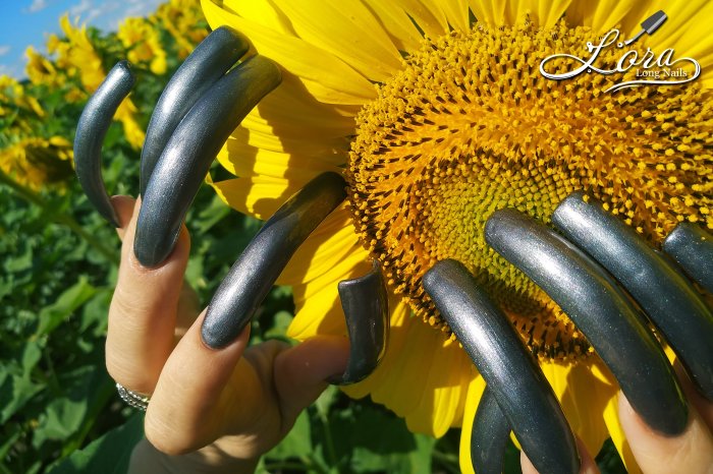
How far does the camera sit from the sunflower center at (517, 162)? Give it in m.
Approx. 0.355 meters
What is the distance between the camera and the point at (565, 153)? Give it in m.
Approx. 0.340 meters
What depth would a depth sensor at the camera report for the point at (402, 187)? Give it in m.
Approx. 0.380 meters
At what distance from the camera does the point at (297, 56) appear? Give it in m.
Approx. 0.359 meters
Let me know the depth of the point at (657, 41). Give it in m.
Approx. 0.331 meters
